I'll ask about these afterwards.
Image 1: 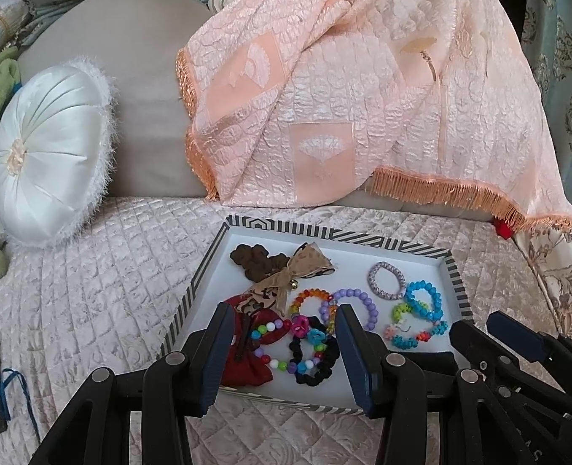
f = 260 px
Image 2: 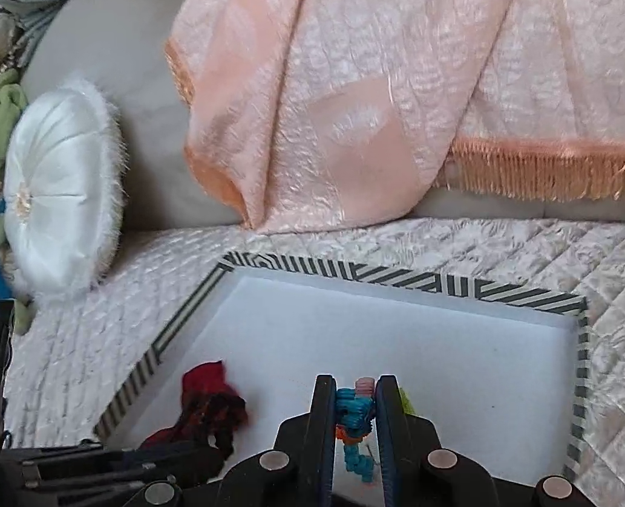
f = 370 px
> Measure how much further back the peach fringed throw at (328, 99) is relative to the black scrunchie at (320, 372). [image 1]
Around 14.0 centimetres.
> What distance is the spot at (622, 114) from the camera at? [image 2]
Around 20.9 centimetres.
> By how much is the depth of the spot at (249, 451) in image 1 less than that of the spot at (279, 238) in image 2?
28.3 centimetres.
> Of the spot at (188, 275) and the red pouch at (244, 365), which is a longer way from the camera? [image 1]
The spot at (188, 275).
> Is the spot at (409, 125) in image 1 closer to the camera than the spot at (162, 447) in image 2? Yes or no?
No.
